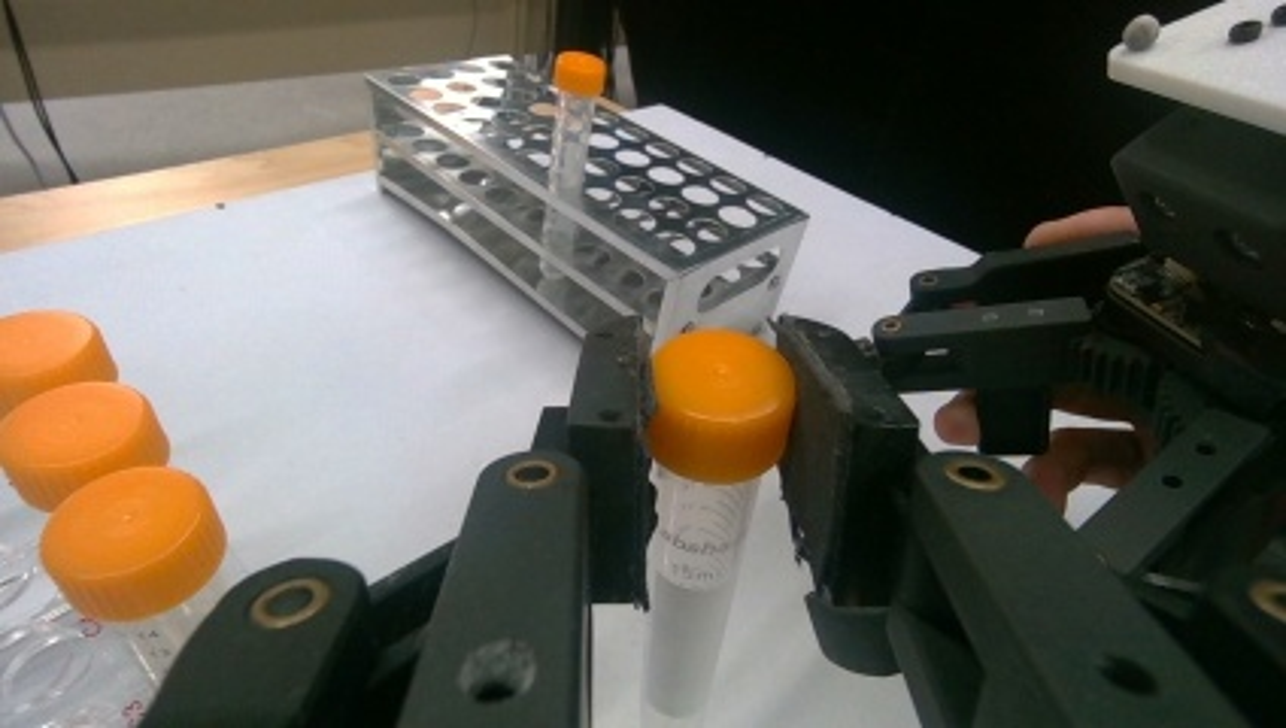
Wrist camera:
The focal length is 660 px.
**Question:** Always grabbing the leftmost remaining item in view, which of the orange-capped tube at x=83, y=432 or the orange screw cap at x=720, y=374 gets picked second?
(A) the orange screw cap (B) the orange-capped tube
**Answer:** (A)

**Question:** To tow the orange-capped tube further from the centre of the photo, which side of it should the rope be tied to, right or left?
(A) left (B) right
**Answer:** (A)

